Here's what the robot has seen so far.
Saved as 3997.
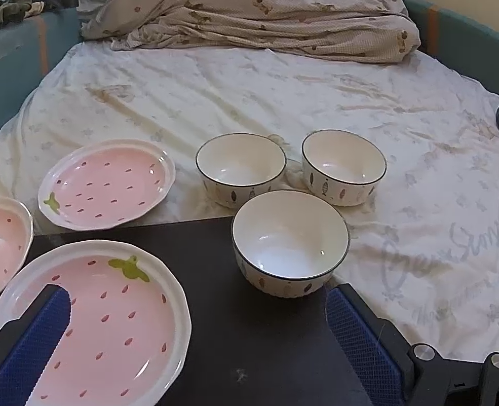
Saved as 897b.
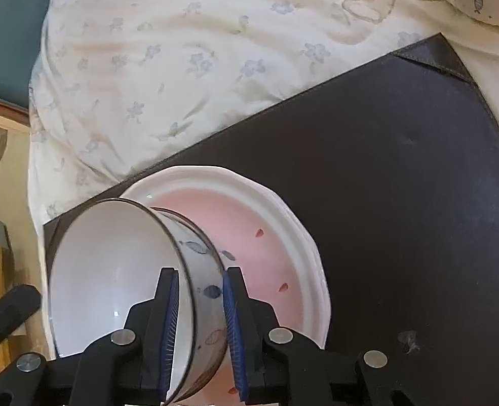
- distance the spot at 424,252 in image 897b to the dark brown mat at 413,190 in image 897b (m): 0.04
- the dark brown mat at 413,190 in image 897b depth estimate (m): 0.19
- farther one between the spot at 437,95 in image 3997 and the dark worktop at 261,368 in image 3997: spot at 437,95 in image 3997
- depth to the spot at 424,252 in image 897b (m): 0.18
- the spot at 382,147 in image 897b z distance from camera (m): 0.20
